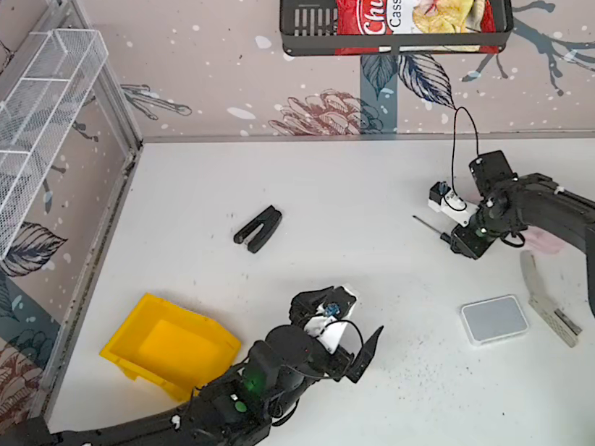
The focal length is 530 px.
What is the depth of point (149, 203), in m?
1.124
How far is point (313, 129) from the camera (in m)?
1.258
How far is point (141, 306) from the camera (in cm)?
89.1
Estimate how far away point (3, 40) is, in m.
0.849
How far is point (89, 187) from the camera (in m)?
1.185
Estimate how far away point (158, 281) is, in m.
1.005
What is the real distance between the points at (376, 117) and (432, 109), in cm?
13.1
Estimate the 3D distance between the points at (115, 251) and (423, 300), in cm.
62.0
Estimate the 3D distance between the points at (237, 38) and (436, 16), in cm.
42.2
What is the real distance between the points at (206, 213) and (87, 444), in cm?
64.9
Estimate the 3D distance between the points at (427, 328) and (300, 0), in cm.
63.0
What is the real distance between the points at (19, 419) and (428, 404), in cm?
67.2
